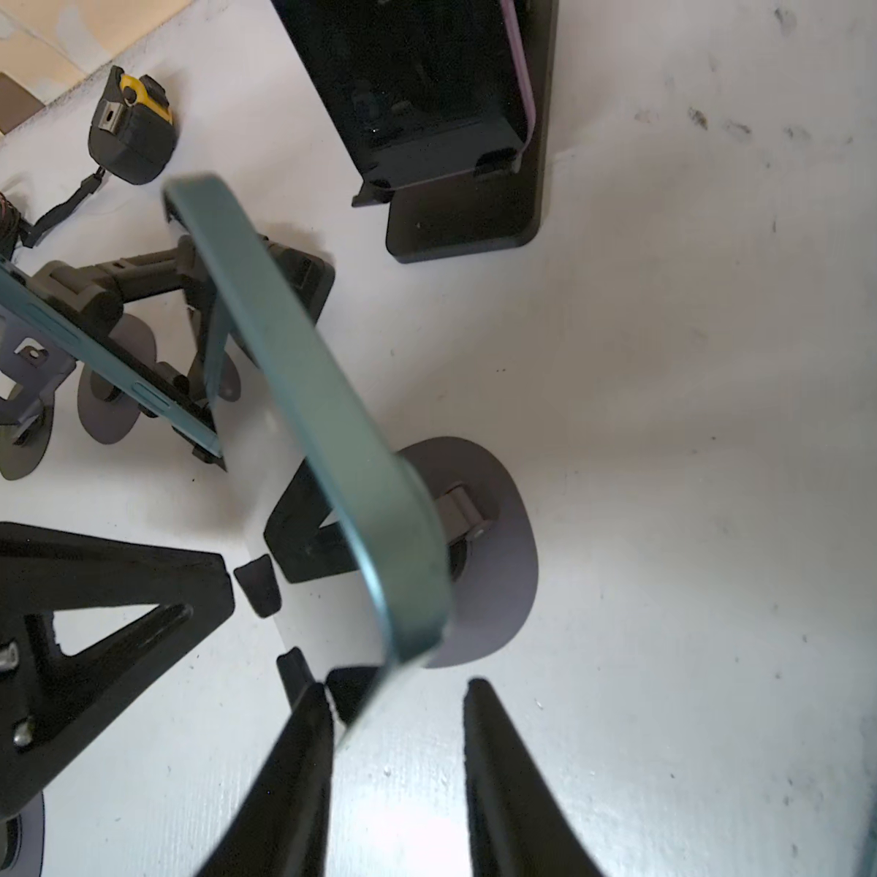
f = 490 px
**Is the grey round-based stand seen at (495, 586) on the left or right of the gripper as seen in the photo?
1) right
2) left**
1

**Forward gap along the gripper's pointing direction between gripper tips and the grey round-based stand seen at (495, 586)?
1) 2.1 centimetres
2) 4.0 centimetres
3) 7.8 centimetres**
3

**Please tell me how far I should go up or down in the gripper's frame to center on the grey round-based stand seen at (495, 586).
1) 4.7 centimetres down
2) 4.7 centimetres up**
1

